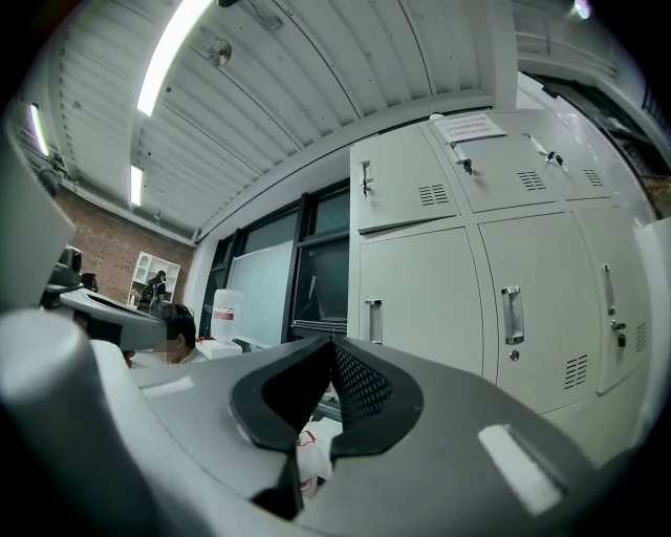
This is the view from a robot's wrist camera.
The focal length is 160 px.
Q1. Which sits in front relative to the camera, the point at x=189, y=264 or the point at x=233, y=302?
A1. The point at x=233, y=302

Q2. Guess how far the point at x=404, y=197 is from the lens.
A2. 0.380 m

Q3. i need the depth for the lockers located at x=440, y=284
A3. 0.288 m

